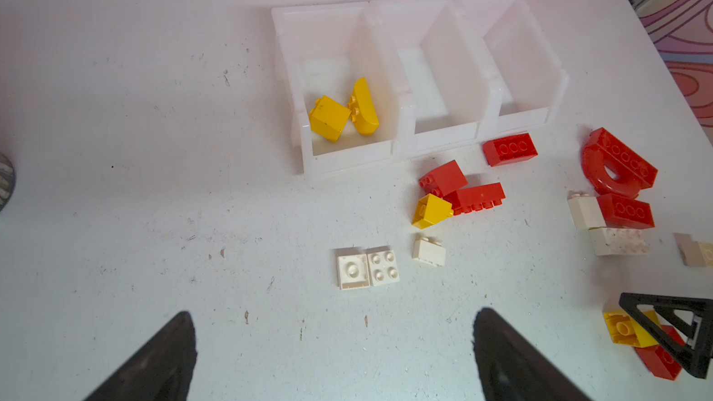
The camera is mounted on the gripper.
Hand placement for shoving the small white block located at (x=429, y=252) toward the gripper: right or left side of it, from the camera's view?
right

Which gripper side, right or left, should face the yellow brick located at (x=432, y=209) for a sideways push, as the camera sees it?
right

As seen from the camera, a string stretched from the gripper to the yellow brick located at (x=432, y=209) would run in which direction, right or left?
right

